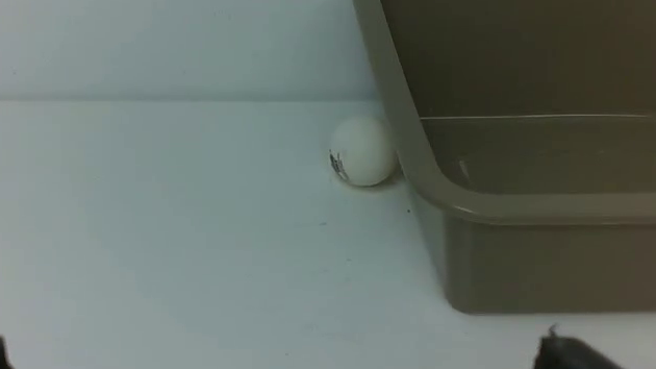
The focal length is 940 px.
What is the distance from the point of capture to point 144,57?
0.577 m

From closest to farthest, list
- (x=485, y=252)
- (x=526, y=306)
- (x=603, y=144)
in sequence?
(x=485, y=252)
(x=526, y=306)
(x=603, y=144)

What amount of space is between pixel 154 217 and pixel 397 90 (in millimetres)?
149

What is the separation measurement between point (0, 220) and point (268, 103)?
19.0cm

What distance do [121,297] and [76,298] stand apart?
22mm

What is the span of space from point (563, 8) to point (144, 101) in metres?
0.263

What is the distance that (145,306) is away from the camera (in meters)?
0.451

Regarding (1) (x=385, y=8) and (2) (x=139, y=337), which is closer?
(2) (x=139, y=337)

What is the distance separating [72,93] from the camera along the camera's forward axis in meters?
0.586

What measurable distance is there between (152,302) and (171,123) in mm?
156

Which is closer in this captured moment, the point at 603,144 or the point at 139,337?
the point at 139,337

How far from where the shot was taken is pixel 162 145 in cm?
55.8

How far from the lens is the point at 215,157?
551 mm

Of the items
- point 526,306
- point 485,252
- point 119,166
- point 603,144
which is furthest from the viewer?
point 603,144

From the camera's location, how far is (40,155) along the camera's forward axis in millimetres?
539

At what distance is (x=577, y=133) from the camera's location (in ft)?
1.962

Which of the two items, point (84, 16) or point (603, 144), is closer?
point (84, 16)

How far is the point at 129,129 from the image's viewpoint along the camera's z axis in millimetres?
567

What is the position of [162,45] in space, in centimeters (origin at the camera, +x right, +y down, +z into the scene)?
(-10.2, -8.6, 57.2)

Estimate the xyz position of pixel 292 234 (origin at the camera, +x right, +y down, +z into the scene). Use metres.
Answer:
(-0.019, 0.026, 0.502)

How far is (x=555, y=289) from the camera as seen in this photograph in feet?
1.461

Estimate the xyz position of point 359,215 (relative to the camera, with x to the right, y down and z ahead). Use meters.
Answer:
(0.017, 0.017, 0.519)

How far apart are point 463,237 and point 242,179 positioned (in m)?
0.169
